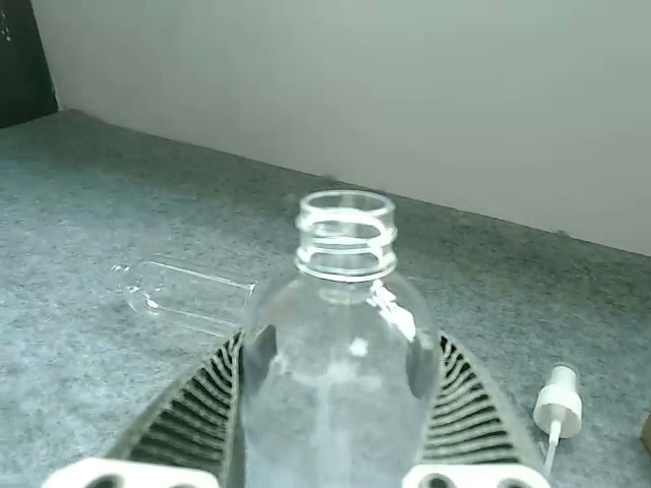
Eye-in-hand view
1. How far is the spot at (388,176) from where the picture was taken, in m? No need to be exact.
Roughly 0.49 meters
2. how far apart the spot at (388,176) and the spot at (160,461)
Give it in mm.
Roughly 439 millimeters
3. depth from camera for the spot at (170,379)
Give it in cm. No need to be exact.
Roughly 27 centimeters
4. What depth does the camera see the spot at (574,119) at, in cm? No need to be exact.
Roughly 39 centimeters
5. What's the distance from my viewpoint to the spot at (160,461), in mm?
Roughly 77 millimeters
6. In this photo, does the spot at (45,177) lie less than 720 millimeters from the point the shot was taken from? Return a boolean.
True
